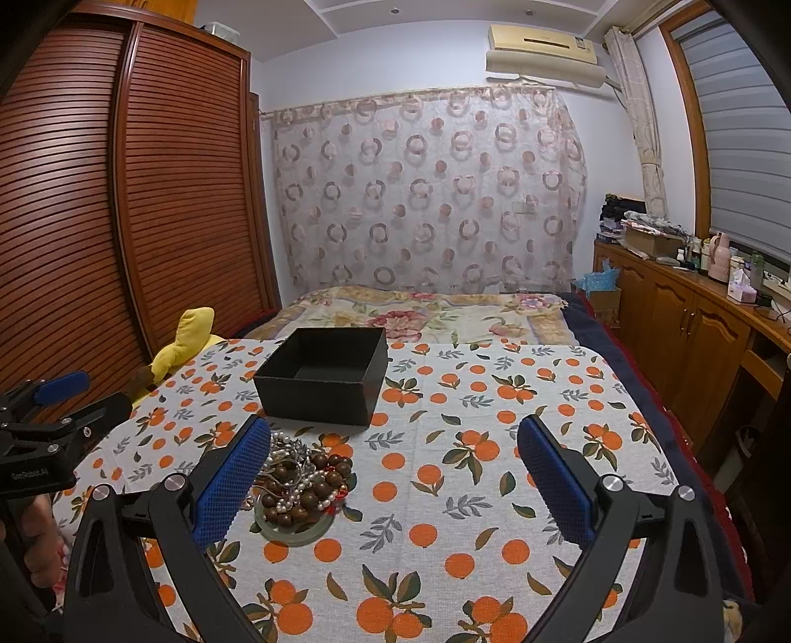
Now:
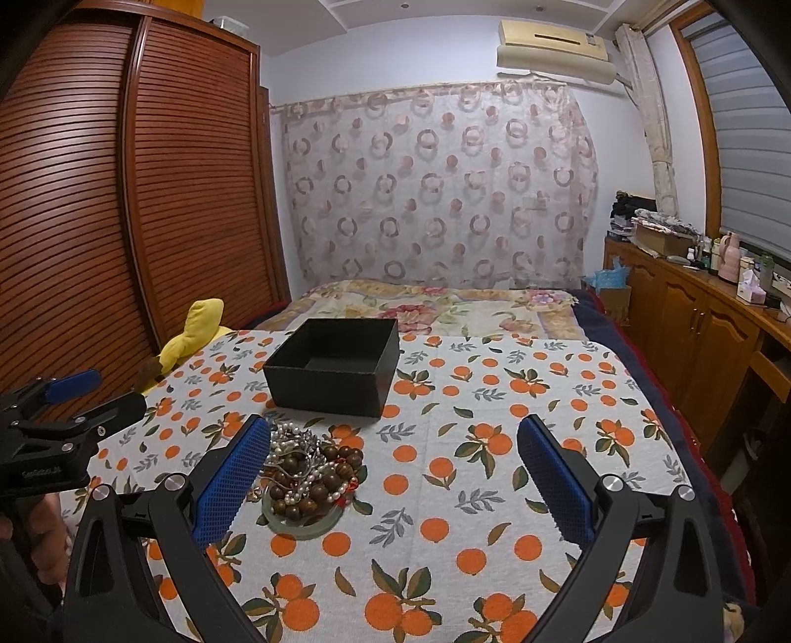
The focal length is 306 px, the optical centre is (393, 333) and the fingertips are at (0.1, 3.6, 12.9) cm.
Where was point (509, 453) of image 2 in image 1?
[497, 459]
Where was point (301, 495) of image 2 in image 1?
[292, 503]
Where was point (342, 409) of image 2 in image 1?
[331, 418]
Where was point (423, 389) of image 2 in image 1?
[412, 396]
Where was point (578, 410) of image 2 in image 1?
[565, 415]
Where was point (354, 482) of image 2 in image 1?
[343, 490]
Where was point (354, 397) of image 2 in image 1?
[342, 406]
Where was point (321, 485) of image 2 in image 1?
[311, 493]
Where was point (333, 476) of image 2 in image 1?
[323, 484]
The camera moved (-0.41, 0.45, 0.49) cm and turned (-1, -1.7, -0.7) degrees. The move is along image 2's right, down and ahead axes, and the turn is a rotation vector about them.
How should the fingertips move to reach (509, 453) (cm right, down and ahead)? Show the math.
In image 1: (497, 459)
Lens distortion: too large to triangulate
Estimated depth ≈ 24.4 cm
Right of the camera ≈ 10.4 cm
Down from the camera ≈ 10.7 cm
Offset = (right, down, depth) − fingertips = (10.4, 10.7, 24.4) − (0.1, 3.6, 12.9) = (10.3, 7.1, 11.5) cm
Between the fingers? no
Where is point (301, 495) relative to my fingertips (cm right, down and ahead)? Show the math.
In image 1: (292, 503)
Lens distortion: too large to triangulate
Estimated depth ≈ 20.1 cm
Right of the camera ≈ -7.0 cm
Down from the camera ≈ 12.2 cm
Offset = (right, down, depth) − fingertips = (-7.0, 12.2, 20.1) − (0.1, 3.6, 12.9) = (-7.1, 8.6, 7.2) cm
Between the fingers? no
